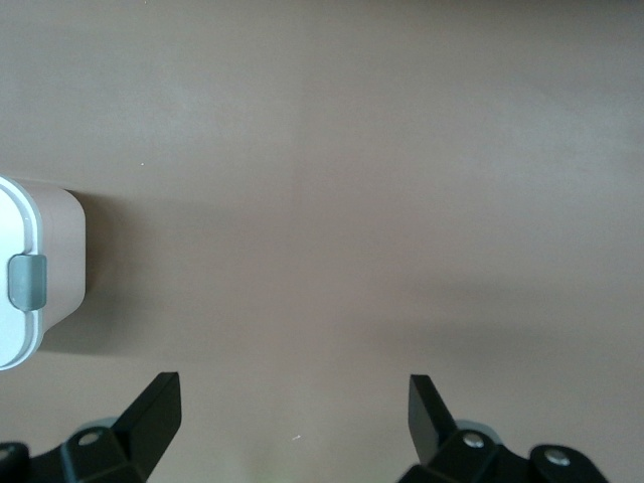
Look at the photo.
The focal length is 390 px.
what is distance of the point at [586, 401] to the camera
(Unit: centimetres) 62.9 cm
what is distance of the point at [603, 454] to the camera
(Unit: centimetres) 64.3 cm
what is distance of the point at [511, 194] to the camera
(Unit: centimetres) 57.8 cm
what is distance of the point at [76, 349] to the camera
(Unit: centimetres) 61.7 cm
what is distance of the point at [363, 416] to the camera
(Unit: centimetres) 63.3 cm
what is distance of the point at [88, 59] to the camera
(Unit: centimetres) 54.9 cm
